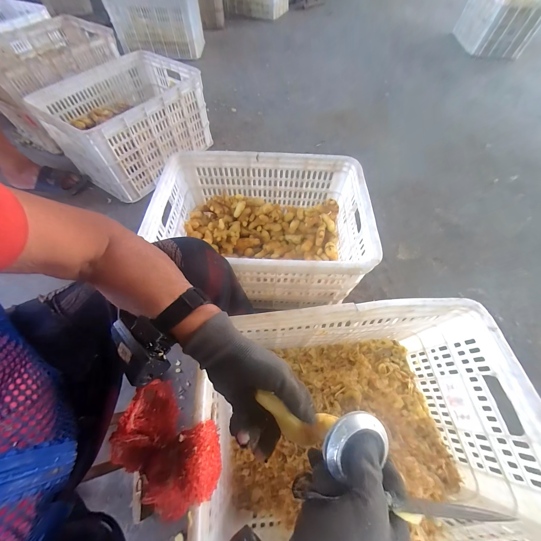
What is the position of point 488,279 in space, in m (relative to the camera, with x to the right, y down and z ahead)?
(0.741, 0.030, 0.777)

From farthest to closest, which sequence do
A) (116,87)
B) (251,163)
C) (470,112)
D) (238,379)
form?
(470,112)
(116,87)
(251,163)
(238,379)

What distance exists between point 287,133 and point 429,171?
668 millimetres

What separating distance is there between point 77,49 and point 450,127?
5.694 ft

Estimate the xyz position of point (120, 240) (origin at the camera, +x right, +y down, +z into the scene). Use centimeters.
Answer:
(-16.6, -3.3, 25.2)

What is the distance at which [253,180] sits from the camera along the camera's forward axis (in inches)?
27.95

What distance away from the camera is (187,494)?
293 mm

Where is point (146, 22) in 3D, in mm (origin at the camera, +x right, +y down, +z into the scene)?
(-788, -1578, 1449)

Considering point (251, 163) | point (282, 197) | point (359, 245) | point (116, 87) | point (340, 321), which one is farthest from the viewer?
point (116, 87)

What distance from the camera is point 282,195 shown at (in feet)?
2.461

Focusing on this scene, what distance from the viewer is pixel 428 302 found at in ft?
1.402

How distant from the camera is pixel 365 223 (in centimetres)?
53.7

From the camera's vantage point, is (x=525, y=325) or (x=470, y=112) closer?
(x=525, y=325)

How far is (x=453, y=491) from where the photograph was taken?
463 millimetres

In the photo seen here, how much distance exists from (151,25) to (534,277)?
240.3 cm

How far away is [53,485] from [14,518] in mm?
28

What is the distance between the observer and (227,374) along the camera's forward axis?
23.3 centimetres

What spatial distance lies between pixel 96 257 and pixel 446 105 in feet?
5.740

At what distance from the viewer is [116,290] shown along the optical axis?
0.246 m

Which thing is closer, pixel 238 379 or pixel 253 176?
pixel 238 379

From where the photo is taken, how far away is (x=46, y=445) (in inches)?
7.21

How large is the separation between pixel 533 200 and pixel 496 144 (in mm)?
370

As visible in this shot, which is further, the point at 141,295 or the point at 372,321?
the point at 372,321
